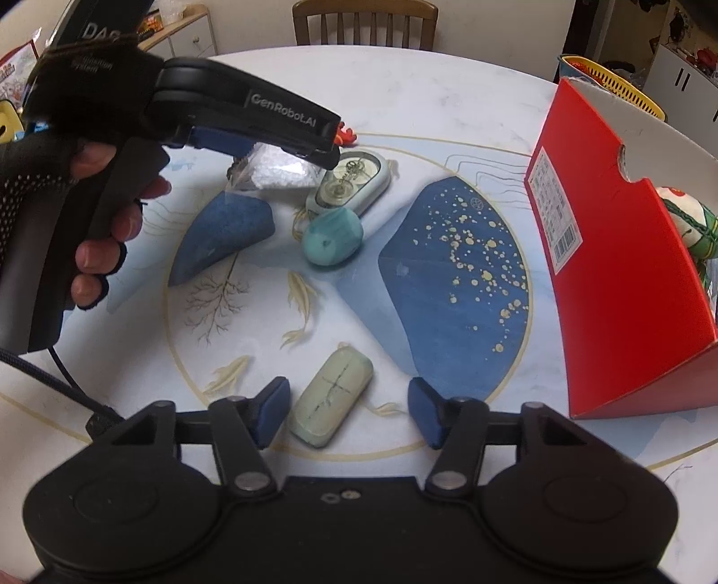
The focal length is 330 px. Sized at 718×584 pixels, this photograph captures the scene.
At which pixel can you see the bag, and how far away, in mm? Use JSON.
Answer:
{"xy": [282, 173], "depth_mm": 223}

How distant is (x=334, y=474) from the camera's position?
0.152m

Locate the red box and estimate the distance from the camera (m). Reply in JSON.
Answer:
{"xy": [624, 288], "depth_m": 0.124}

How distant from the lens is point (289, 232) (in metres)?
0.227

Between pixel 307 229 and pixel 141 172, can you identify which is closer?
pixel 141 172

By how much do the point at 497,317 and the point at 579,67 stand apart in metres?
0.411

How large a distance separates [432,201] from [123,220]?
208mm

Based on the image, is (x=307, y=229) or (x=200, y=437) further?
(x=307, y=229)

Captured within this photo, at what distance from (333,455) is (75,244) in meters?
0.162

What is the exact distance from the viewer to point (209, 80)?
93 millimetres

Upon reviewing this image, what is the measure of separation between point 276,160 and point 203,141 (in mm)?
81

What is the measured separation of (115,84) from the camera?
0.250ft

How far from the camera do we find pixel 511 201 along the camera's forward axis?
0.802 feet

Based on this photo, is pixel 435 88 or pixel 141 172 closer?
pixel 141 172

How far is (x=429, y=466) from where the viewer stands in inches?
6.01

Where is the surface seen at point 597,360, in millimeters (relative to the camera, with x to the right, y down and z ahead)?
(132, 29, 143)

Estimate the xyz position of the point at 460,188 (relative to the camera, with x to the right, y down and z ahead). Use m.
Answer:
(0.089, -0.096, 0.251)

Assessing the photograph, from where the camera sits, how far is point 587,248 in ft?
0.529

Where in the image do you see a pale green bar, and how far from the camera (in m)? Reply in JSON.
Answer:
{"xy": [331, 398], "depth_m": 0.155}

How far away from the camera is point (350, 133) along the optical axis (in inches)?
10.77

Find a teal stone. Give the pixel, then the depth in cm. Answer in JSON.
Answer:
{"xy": [331, 238], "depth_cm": 19.4}
